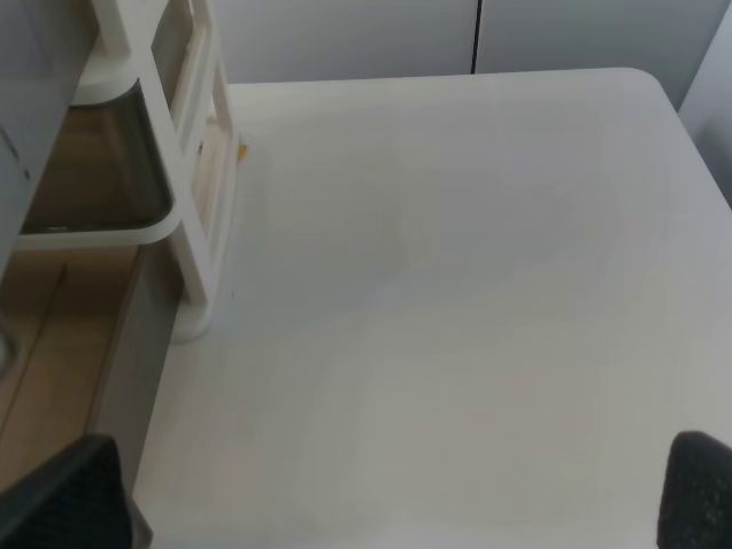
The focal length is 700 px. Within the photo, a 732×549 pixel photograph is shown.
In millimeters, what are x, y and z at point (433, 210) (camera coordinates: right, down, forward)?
(51, -48, 524)

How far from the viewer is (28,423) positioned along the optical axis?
1.347 ft

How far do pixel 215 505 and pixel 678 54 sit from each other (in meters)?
0.64

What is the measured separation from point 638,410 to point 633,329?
60 mm

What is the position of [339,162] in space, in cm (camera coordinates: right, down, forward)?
(-2.1, -8.9, 55.5)

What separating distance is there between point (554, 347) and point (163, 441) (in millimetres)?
247

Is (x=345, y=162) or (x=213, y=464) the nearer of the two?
(x=213, y=464)

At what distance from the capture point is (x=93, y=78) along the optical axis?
1.074ft

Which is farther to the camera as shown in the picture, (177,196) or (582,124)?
(582,124)

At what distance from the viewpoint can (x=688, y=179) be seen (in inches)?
21.55

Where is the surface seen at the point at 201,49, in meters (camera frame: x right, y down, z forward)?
(-0.113, -0.154, 0.485)

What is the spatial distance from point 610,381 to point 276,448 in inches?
8.18

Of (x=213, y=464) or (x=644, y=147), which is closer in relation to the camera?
(x=213, y=464)

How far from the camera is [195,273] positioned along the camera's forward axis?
17.42 inches

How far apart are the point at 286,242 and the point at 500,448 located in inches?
8.13

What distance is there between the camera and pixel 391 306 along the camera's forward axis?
0.47m

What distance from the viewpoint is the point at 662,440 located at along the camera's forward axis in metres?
0.41

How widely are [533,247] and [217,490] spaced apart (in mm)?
270

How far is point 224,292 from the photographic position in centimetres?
47.5

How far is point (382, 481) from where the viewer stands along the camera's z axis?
393 millimetres

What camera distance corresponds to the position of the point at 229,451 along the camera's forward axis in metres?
0.40
